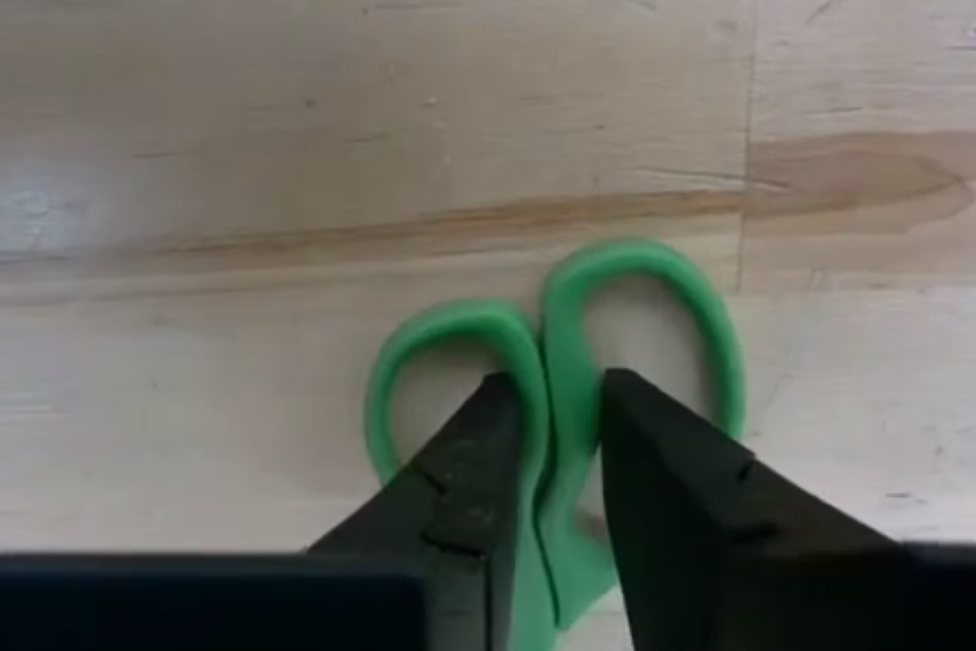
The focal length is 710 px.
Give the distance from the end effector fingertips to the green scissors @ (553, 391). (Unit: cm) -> I'd put it at 0.4 cm.
